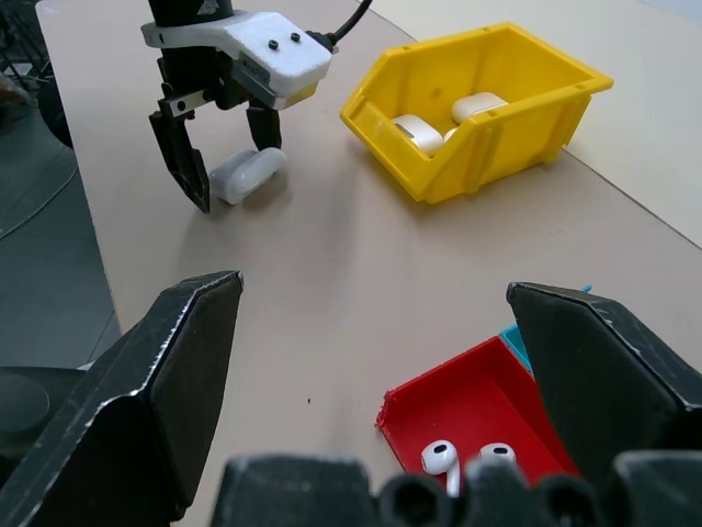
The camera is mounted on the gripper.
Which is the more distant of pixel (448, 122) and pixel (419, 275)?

Pixel (448, 122) is the farther one.

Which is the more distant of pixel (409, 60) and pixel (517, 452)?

Pixel (409, 60) is the farther one.

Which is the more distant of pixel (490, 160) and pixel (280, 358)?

Pixel (490, 160) is the farther one.

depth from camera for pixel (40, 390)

That's 13.8in.

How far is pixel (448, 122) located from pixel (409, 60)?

~3.0in

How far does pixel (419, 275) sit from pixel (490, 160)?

Estimated: 4.0in.

